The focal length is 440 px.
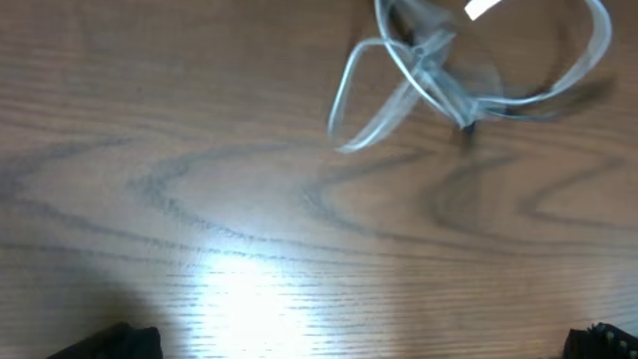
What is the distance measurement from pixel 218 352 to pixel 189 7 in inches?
9.94

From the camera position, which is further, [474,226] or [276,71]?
[474,226]

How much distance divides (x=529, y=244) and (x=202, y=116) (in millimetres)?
294

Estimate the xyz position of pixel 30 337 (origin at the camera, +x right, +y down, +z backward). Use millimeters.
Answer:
(-200, 111, -325)

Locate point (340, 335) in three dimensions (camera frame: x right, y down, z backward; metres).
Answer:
(0.019, 0.129, -0.363)

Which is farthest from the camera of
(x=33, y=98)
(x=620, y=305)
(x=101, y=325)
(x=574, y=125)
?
(x=620, y=305)

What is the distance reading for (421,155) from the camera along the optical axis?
346 mm

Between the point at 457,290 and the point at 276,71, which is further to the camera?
the point at 457,290

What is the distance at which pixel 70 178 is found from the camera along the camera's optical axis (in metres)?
0.310

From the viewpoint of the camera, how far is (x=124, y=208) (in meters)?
0.319

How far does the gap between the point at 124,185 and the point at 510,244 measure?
312 mm

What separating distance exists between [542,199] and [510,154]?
54mm

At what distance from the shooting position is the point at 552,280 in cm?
38.9

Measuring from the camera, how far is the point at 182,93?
312mm

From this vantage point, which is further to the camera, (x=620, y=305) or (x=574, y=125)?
(x=620, y=305)

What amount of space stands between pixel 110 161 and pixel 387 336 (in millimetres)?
253

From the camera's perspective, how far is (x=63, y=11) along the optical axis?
0.960ft

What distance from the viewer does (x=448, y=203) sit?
0.357 m

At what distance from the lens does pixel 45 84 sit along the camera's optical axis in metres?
0.298

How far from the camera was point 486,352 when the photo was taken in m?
0.391

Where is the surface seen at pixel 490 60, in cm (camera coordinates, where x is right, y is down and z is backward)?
(13.6, -9.5, -34.1)

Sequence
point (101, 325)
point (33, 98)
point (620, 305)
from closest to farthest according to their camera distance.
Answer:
1. point (33, 98)
2. point (101, 325)
3. point (620, 305)

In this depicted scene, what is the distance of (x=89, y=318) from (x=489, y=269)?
31.8 cm
